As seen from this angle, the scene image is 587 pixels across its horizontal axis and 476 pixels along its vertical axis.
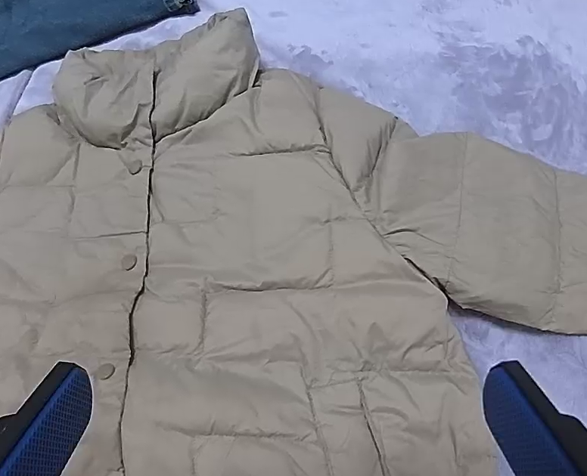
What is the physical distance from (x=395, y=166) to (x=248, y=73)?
17.0 cm

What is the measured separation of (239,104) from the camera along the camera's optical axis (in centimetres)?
42.8

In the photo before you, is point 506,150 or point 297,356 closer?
point 297,356

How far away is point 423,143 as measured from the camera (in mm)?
410

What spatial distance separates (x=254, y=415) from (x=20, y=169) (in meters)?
0.36

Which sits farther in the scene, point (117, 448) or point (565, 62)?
point (565, 62)

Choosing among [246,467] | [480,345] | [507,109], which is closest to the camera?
[246,467]

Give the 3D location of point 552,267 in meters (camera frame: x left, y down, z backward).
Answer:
(-0.224, 0.026, -0.360)

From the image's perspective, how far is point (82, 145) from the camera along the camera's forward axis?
456 mm

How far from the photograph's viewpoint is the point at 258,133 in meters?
0.42

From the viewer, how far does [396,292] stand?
0.35 meters

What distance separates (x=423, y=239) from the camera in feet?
1.22

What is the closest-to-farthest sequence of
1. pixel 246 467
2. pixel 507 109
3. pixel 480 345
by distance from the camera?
pixel 246 467
pixel 480 345
pixel 507 109

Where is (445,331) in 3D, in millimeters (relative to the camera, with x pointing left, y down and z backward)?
(-119, 73, -345)

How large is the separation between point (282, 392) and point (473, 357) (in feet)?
0.52

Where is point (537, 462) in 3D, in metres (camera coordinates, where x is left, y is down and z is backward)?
(-0.051, 0.046, -0.079)

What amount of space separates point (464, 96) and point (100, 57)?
414mm

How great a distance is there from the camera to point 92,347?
34.3 centimetres

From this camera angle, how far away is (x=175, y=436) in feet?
1.00

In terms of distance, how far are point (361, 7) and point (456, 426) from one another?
1.669ft

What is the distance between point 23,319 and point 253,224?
8.81 inches

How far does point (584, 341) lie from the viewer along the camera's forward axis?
13.45 inches

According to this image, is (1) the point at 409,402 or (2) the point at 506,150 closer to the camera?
(1) the point at 409,402
